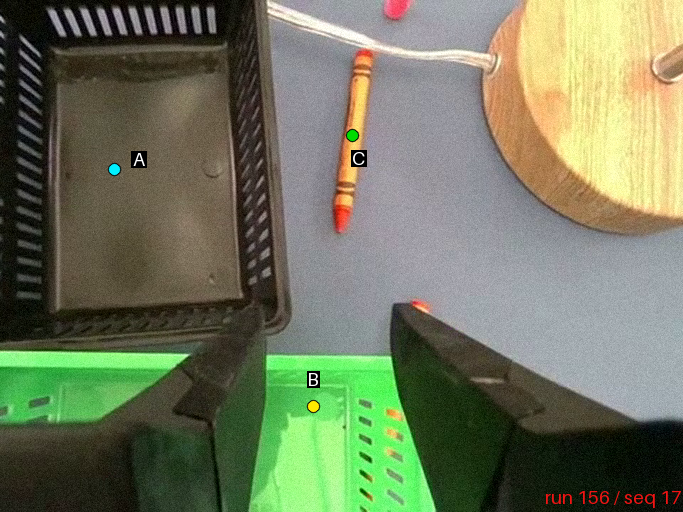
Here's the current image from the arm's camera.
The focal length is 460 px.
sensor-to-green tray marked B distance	20.1 cm
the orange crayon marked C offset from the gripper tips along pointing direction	13.0 cm
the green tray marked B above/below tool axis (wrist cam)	7.7 cm down
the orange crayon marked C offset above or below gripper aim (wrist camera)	3.1 cm up
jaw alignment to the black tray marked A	8.8 cm to the left, 1.8 cm up
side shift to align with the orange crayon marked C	2.2 cm to the right
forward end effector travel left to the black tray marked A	11.7 cm
